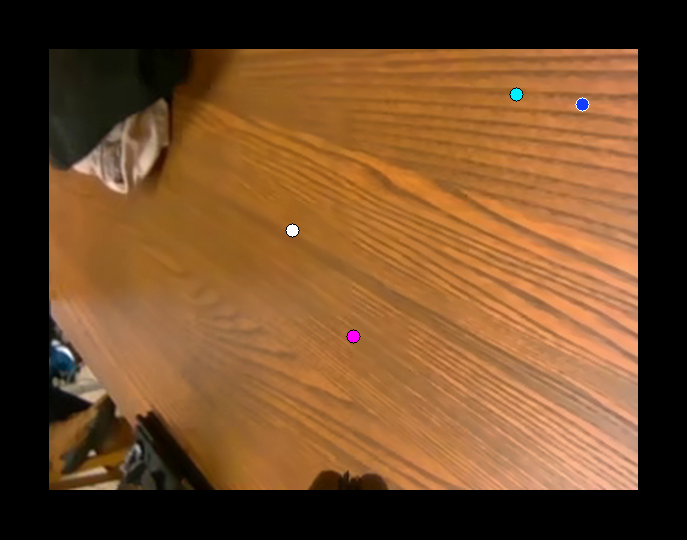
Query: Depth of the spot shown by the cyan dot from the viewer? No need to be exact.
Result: 29 cm
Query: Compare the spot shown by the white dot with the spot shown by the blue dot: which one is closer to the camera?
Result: the spot shown by the blue dot
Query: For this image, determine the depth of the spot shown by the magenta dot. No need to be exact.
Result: 40 cm
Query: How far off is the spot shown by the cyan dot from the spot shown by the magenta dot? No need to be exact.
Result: 19 cm
